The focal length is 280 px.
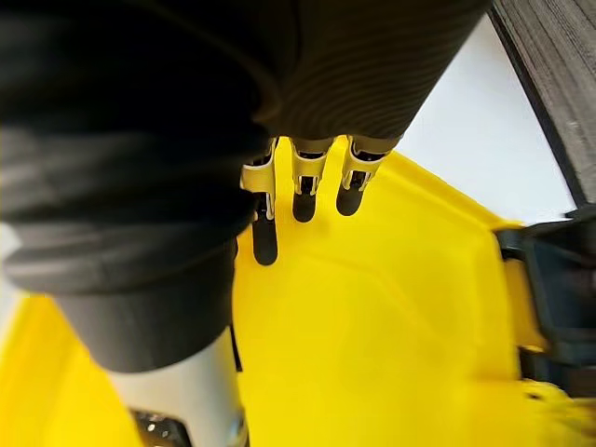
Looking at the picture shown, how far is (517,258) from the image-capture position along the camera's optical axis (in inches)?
11.40

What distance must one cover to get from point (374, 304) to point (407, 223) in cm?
9.1

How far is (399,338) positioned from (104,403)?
0.684ft

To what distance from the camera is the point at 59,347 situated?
14.1cm

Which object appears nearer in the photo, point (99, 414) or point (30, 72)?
point (30, 72)

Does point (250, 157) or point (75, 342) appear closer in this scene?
point (250, 157)

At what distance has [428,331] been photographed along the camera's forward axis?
0.823 ft

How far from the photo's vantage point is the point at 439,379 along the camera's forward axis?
0.240m

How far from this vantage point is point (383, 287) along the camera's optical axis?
0.797ft

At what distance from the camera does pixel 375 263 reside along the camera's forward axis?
0.808 ft

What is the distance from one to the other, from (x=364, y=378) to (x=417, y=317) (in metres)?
0.077

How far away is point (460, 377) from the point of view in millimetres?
249

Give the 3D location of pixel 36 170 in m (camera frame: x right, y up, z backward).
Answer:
(-0.037, 0.010, -0.042)

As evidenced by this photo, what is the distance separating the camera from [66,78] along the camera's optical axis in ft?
0.120

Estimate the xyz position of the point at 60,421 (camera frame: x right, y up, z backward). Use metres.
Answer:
(-0.110, -0.090, -0.134)

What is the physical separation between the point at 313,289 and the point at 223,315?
0.153 metres

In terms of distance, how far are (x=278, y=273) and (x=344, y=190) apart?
0.264 ft

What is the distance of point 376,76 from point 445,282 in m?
0.264

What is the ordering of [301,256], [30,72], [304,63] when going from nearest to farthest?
[30,72] < [304,63] < [301,256]

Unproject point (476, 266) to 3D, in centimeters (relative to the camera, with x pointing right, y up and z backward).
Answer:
(19.9, -3.4, -30.0)

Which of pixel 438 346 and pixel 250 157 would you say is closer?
pixel 250 157

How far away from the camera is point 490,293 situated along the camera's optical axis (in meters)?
0.288

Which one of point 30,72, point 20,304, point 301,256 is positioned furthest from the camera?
point 301,256
